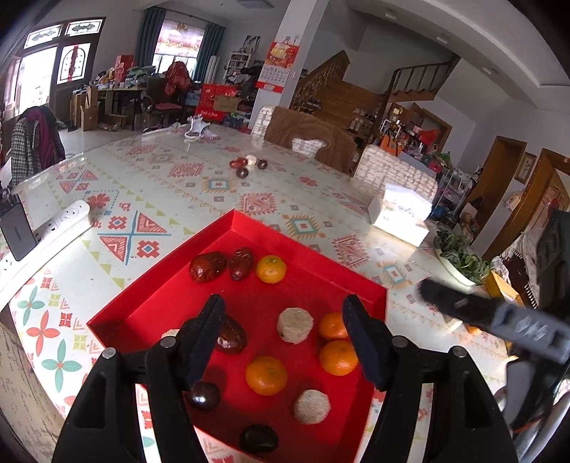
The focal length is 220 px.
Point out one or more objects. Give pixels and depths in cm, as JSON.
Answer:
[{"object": "red tray", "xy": [306, 256], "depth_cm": 28.2}]

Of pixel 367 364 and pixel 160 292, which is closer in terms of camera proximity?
pixel 367 364

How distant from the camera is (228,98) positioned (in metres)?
2.210

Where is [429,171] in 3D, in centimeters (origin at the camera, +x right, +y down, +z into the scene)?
(191.9, -91.3, 233.2)

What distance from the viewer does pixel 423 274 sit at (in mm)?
382

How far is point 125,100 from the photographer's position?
7.736 ft

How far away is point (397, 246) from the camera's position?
1.425 ft

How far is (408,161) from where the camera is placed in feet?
7.925

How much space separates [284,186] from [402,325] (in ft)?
1.206

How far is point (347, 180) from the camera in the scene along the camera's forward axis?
0.676 metres

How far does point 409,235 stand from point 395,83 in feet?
15.460

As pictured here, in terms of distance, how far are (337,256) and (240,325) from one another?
209 mm

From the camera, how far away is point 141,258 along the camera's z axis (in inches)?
8.83

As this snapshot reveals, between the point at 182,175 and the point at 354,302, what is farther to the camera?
the point at 182,175

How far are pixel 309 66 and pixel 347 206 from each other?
200.70 inches

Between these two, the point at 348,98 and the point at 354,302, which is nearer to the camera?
the point at 354,302

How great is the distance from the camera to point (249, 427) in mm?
118

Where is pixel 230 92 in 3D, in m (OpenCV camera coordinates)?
(-0.674, -1.841, 2.213)
